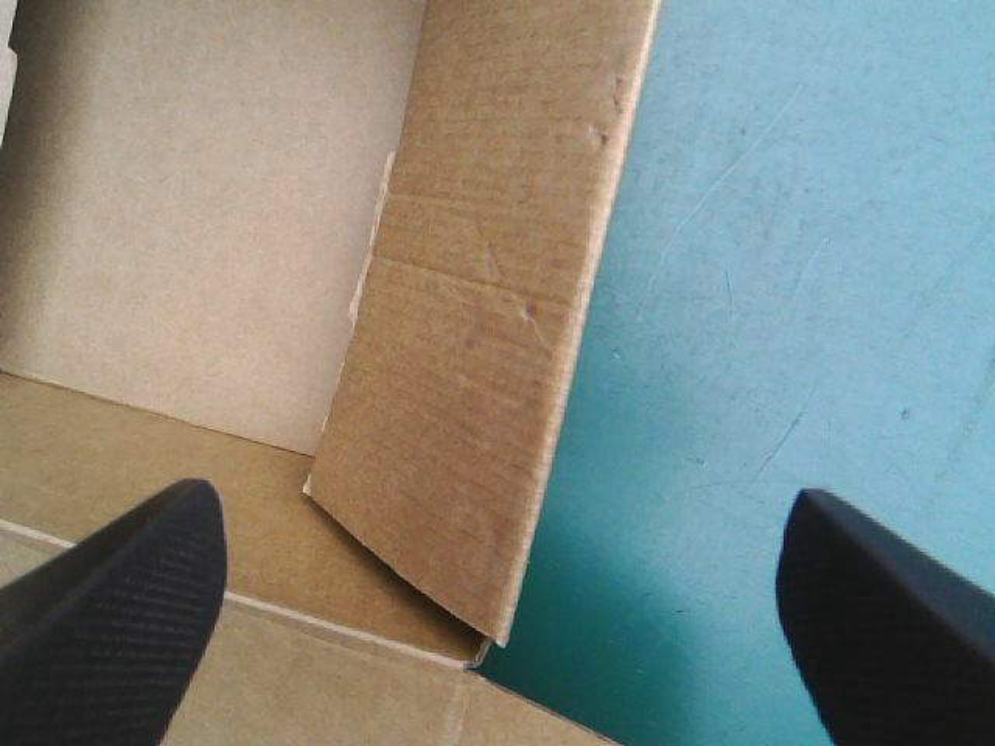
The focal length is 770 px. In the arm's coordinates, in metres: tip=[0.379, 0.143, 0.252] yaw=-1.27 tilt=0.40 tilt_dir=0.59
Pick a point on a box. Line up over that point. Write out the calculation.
Box: at (202, 174)
Spot straight below the gripper: (530, 480)
Offset right in the image ≈ -0.137 m
Offset up in the image ≈ 0.097 m
Image right, in the arm's axes = (cos(yaw), sin(yaw)) = (cos(-1.27), sin(-1.27)) = (0.296, -0.955)
Image up, in the arm's axes = (-sin(yaw), cos(yaw)) = (0.955, 0.296)
Move = offset right · image right + offset up · image up = -0.137 · (0.296, -0.955) + 0.097 · (0.955, 0.296) = (0.052, 0.160) m
Target = tip + move = (0.379, 0.143) + (0.052, 0.160) = (0.431, 0.303) m
Distance to move = √(0.052² + 0.160²) = 0.168 m
Lined up already (within 0.02 m)? 0.168 ≥ 0.02, so no
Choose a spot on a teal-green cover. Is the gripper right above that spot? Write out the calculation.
Teal-green cover: at (789, 334)
Spot straight below the gripper: (530, 480)
Offset right in the image ≈ 0.086 m
Offset up in the image ≈ 0.039 m
Image right, in the arm's axes = (cos(yaw), sin(yaw)) = (cos(-1.27), sin(-1.27)) = (0.296, -0.955)
Image up, in the arm's axes = (-sin(yaw), cos(yaw)) = (0.955, 0.296)
Move = offset right · image right + offset up · image up = 0.086 · (0.296, -0.955) + 0.039 · (0.955, 0.296) = (0.063, -0.071) m
Target = tip + move = (0.379, 0.143) + (0.063, -0.071) = (0.442, 0.072) m
Distance to move = √(0.063² + (-0.071)²) = 0.095 m
Lined up (within 0.02 m)? 0.095 ≥ 0.02, so no
